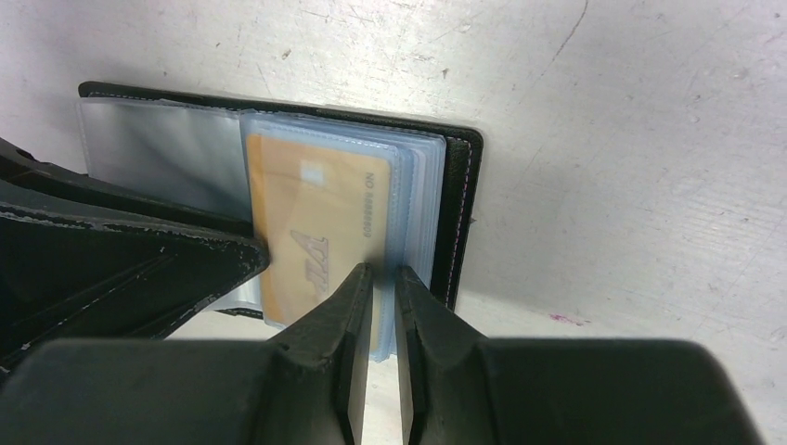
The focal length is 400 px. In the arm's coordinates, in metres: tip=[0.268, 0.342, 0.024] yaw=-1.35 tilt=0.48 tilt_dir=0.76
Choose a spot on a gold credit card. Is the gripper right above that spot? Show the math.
Gold credit card: pixel (318, 185)
Spot straight below the gripper: (382, 271)
Gap right in the picture: about -0.023 m
Gap up in the picture: about 0.031 m
Picture right, in the arm's axes = (cos(yaw), sin(yaw)) = (cos(-1.35), sin(-1.35)) = (0.219, -0.976)
Picture up, in the arm's axes = (-sin(yaw), cos(yaw)) = (0.976, 0.219)
Move = gap right * picture right + gap up * picture up = -0.023 * (0.219, -0.976) + 0.031 * (0.976, 0.219) = (0.025, 0.029) m
Target = tip + move = (0.268, 0.342) + (0.025, 0.029) = (0.293, 0.371) m
Length of the move = sqrt(0.025^2 + 0.029^2) = 0.038 m
Lined up (within 0.02 m)? 0.038 >= 0.02, so no
